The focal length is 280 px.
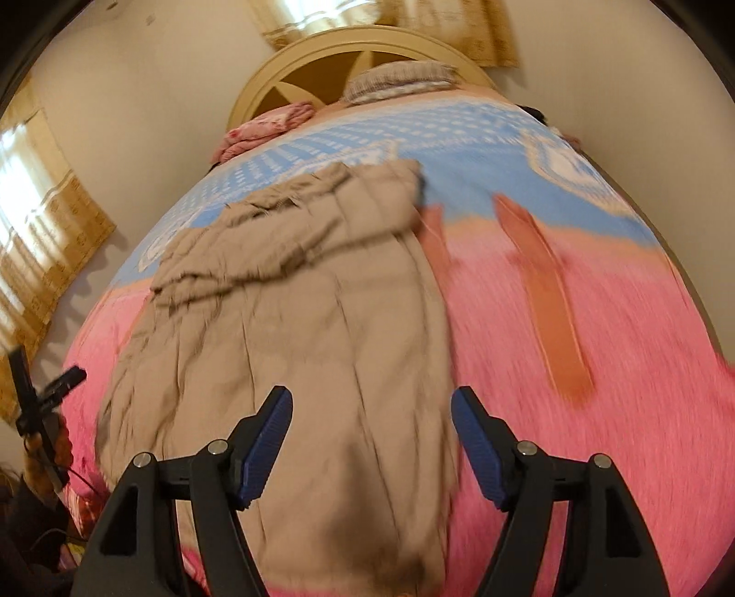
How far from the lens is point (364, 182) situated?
376mm

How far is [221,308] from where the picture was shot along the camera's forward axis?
0.317 m

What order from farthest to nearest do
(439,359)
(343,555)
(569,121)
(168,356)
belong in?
1. (569,121)
2. (168,356)
3. (439,359)
4. (343,555)

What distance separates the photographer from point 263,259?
34.0 centimetres

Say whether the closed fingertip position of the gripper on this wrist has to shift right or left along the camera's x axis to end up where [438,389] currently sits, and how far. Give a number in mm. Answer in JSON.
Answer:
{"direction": "right", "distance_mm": 45}

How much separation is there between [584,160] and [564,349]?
0.447m

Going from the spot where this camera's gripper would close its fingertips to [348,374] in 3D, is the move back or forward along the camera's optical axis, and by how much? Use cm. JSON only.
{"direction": "forward", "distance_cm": 8.4}

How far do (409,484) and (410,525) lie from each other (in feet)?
0.088

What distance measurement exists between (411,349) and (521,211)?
247mm

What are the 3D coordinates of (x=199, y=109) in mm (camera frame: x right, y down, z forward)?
(-1357, -1639, 1464)

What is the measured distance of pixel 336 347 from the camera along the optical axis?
0.767 ft

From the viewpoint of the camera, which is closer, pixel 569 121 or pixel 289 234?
pixel 289 234

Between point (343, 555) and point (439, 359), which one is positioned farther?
point (439, 359)

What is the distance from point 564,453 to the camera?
14.2cm

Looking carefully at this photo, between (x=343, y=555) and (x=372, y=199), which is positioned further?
(x=372, y=199)

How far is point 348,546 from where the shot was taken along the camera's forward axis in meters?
0.129

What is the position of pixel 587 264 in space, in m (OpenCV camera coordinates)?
(0.231, -0.055, 0.233)

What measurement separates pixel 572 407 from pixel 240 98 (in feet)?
7.479

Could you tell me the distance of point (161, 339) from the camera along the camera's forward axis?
309 mm

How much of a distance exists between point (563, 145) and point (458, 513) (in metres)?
0.671

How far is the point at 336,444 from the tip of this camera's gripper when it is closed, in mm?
75

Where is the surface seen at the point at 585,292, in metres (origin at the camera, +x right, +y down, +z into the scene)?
(0.206, -0.023, 0.214)

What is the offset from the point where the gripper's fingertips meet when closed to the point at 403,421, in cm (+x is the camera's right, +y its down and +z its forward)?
(2.0, 3.3, 4.7)

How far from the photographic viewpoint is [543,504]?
0.047 meters

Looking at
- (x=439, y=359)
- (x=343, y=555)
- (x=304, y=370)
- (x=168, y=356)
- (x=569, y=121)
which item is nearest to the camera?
(x=343, y=555)

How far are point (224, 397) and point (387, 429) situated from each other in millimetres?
155

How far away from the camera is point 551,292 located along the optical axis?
0.740 feet
